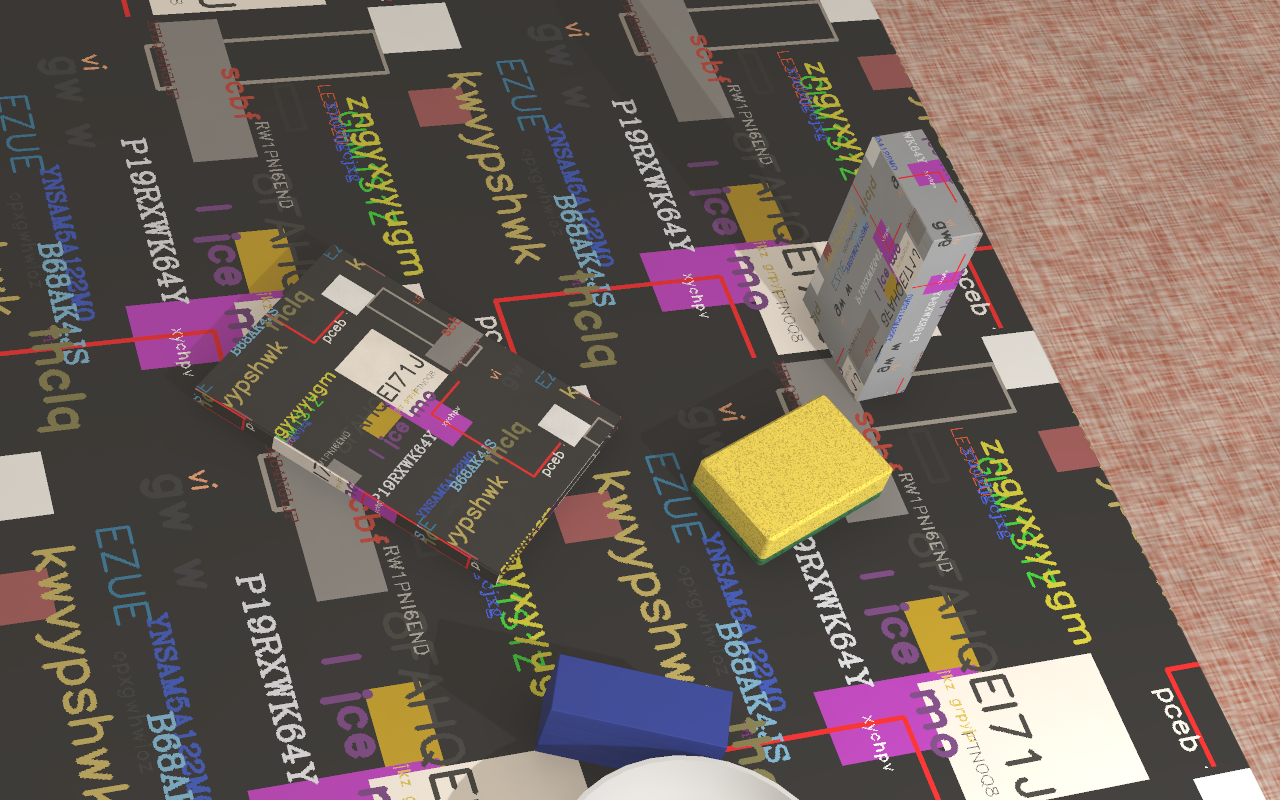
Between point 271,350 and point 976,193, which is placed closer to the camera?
point 271,350

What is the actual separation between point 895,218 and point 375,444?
359mm

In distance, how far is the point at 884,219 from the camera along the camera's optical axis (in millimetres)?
1621

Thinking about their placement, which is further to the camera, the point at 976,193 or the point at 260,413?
the point at 976,193

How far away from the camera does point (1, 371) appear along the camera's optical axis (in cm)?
156.0

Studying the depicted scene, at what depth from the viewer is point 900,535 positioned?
1639 mm

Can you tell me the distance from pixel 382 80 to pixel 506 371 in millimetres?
272

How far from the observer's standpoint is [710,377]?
1.68m

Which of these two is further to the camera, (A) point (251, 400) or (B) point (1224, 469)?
(B) point (1224, 469)

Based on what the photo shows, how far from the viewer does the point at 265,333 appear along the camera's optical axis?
5.275ft

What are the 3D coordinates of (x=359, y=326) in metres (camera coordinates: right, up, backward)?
(-0.181, 0.047, -1.628)

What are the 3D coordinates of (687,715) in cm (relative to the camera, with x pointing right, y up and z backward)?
(2.7, -18.2, -146.2)

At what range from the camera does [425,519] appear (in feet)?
5.08

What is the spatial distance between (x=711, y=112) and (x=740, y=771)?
0.57m

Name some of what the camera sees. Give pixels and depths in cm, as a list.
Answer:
- box (891, 264): 162.3 cm
- block (629, 715): 145.3 cm

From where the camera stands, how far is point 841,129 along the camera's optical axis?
6.089 ft

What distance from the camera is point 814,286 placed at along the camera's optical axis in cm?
172.4

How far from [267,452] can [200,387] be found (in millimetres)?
58
